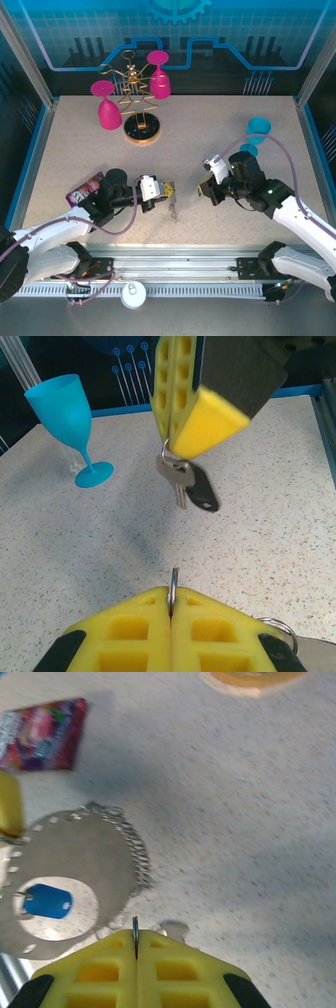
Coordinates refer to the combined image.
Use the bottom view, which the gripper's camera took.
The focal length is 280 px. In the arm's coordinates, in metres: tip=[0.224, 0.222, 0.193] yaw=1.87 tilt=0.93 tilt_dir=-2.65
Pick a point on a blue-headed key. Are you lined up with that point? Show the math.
Blue-headed key: pixel (48, 902)
Going straight down, the gripper lands at: (187, 963)
Gap right in the image ≈ -0.085 m
Gap up in the image ≈ 0.038 m
Image right, in the arm's axes = (cos(yaw), sin(yaw)) = (cos(1.87), sin(1.87)) = (-0.295, 0.956)
Image up, in the arm's axes = (-sin(yaw), cos(yaw)) = (-0.956, -0.295)
Move = gap right · image right + gap up · image up = -0.085 · (-0.295, 0.956) + 0.038 · (-0.956, -0.295) = (-0.011, -0.092) m
Target = tip + move = (0.224, 0.222) + (-0.011, -0.092) = (0.213, 0.130) m
Length of the move = √((-0.011)² + (-0.092)²) = 0.093 m
Lined up (within 0.02 m)? 0.093 ≥ 0.02, so no
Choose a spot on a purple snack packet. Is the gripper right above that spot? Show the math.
Purple snack packet: pixel (41, 733)
Going straight down, the gripper lands at: (187, 963)
Gap right in the image ≈ -0.179 m
Gap up in the image ≈ 0.305 m
Image right, in the arm's axes = (cos(yaw), sin(yaw)) = (cos(1.87), sin(1.87)) = (-0.295, 0.956)
Image up, in the arm's axes = (-sin(yaw), cos(yaw)) = (-0.956, -0.295)
Move = gap right · image right + gap up · image up = -0.179 · (-0.295, 0.956) + 0.305 · (-0.956, -0.295) = (-0.239, -0.261) m
Target = tip + move = (0.224, 0.222) + (-0.239, -0.261) = (-0.015, -0.039) m
Length of the move = √((-0.239)² + (-0.261)²) = 0.354 m
Lined up (within 0.02 m)? 0.354 ≥ 0.02, so no
